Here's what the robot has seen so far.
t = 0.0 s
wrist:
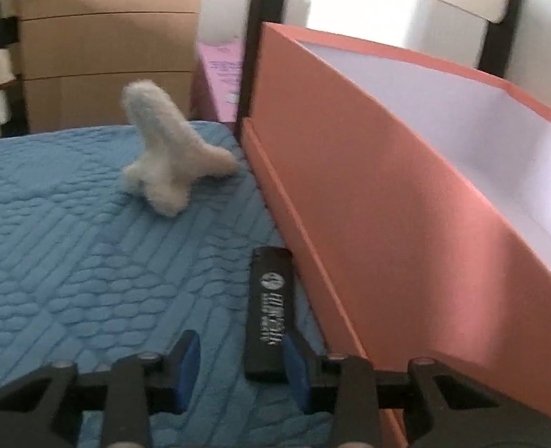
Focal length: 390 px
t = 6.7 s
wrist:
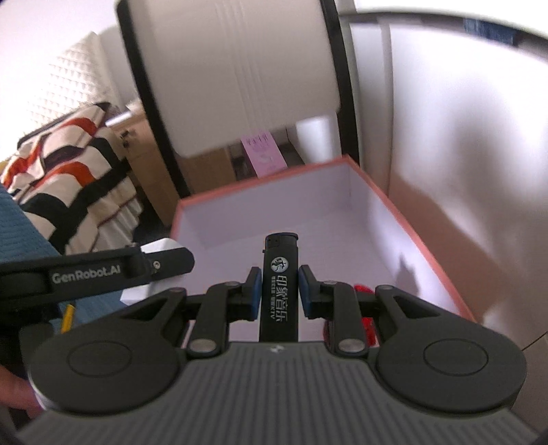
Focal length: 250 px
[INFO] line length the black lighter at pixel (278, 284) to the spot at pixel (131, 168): 110 cm
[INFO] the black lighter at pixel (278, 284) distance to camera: 12 cm
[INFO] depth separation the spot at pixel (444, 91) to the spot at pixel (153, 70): 9 cm
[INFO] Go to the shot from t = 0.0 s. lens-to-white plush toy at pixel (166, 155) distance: 24 cm
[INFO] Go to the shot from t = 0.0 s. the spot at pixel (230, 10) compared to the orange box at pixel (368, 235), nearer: The orange box at pixel (368, 235)
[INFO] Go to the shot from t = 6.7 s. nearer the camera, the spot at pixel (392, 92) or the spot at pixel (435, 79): The spot at pixel (435, 79)
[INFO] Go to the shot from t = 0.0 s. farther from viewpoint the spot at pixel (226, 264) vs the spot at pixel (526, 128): The spot at pixel (526, 128)
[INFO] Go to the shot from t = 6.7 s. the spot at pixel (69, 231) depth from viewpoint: 54 cm
